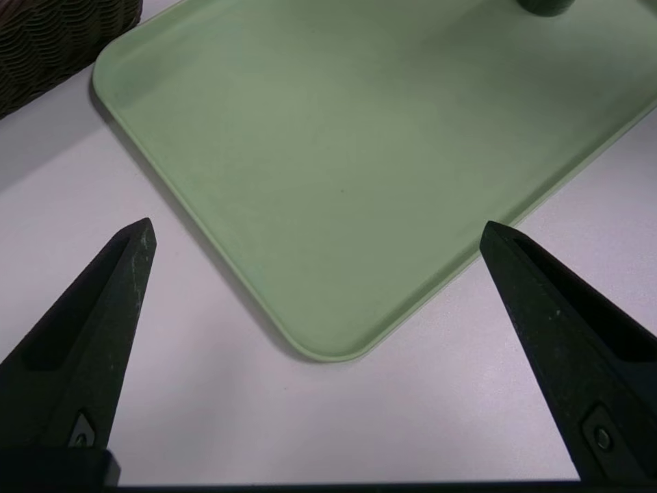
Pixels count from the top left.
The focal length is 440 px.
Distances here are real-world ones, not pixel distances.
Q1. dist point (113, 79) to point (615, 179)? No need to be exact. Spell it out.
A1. fourteen inches

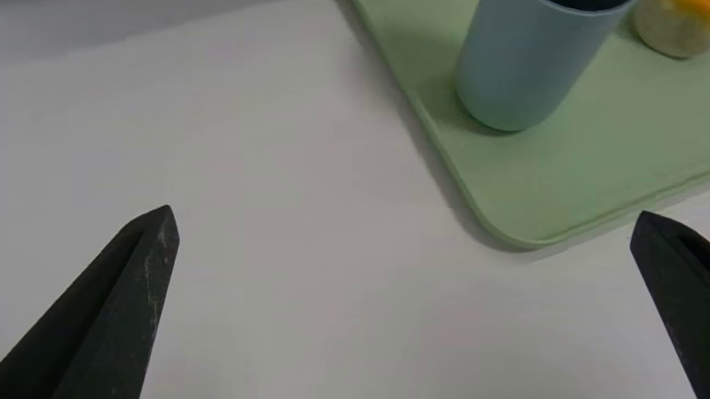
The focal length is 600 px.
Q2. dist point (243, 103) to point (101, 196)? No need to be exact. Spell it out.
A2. four inches

